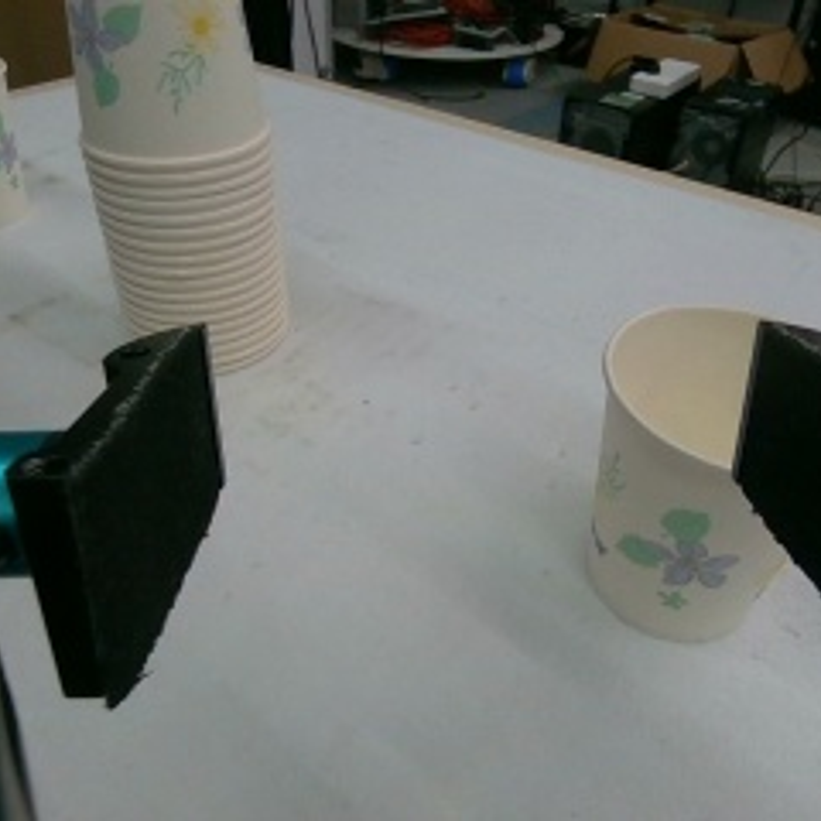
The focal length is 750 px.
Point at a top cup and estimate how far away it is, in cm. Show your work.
Position in the image: (165, 80)
Endpoints: (76, 78), (254, 78)
Apparent size = 254 - 76 = 178 px
Actual size: about 6.0 cm
Distance from the camera = focal length * actual size / apparent size = 750 * 6.0 / 178 = 25.3 cm
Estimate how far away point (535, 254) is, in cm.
41.4
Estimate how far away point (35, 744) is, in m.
0.193
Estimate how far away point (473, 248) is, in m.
0.417
